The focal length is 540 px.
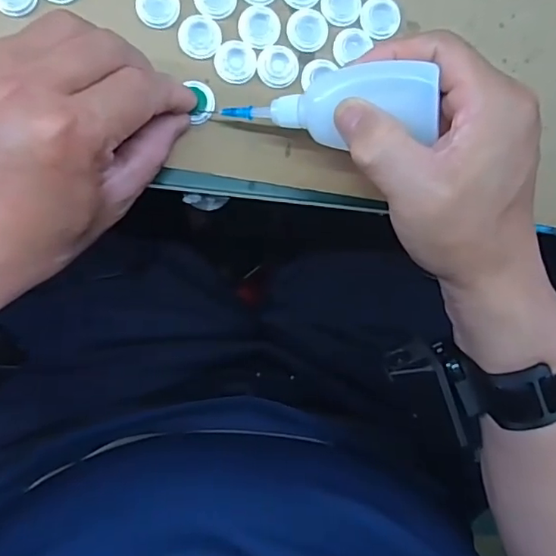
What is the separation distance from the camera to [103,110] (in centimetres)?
22.5

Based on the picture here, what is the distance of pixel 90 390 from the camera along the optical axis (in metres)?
0.371

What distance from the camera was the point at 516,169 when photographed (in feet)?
0.762

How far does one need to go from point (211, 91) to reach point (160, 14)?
0.048 metres

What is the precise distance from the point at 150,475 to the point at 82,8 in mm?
257

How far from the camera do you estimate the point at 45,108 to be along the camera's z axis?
0.699 ft

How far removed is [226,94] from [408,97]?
0.107 m

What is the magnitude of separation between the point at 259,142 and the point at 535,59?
0.170 m

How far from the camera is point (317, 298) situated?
1.523ft

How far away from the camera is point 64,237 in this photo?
0.801 feet

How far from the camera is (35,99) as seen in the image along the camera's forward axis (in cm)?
21.4

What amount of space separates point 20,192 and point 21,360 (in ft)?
0.384

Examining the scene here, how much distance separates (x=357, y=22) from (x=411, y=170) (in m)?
0.124

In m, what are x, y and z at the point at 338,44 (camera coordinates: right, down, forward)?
(0.035, -0.133, 0.297)

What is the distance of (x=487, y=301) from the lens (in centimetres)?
25.5

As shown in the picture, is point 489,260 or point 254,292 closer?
point 489,260

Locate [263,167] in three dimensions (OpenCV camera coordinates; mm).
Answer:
(-7, -64, 302)

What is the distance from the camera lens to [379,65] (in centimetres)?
24.2

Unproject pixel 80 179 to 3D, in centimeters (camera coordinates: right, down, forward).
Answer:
(-8.3, -4.3, 22.9)
